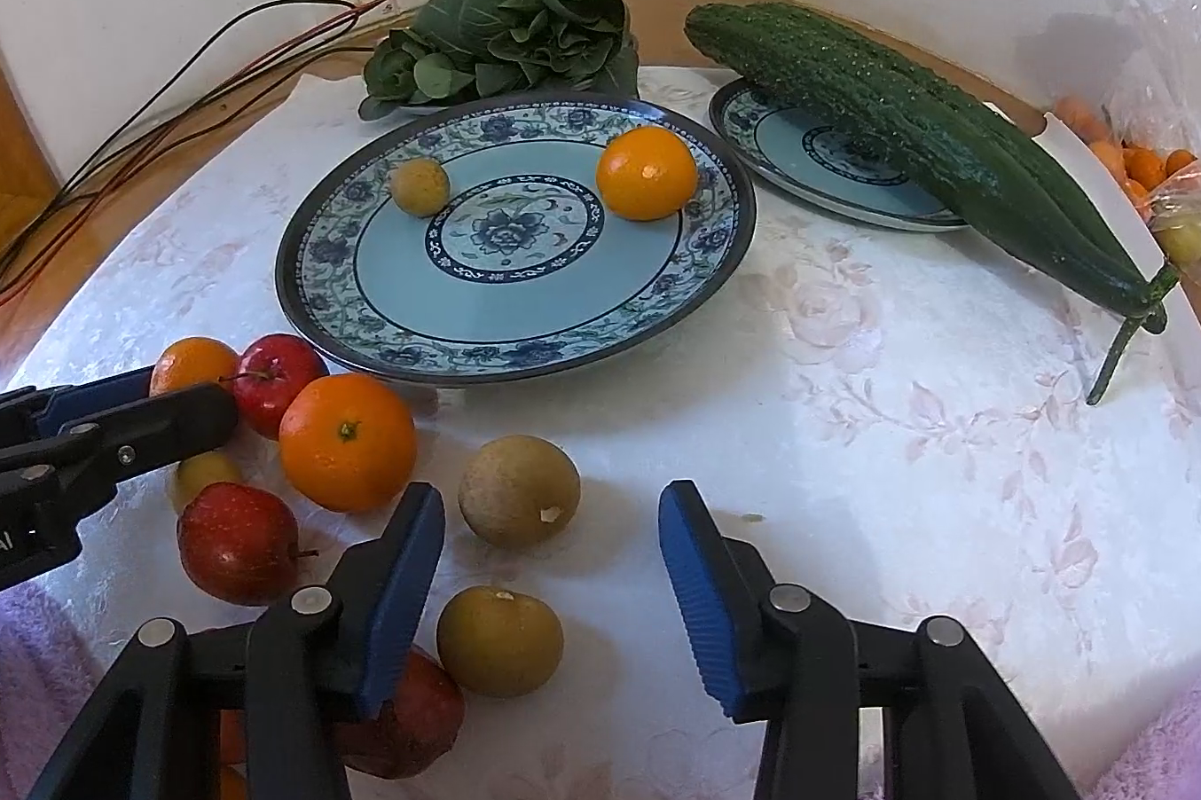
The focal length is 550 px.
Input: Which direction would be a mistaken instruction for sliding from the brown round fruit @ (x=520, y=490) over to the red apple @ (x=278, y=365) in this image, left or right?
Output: Right.
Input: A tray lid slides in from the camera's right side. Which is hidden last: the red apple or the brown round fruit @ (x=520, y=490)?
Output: The red apple.
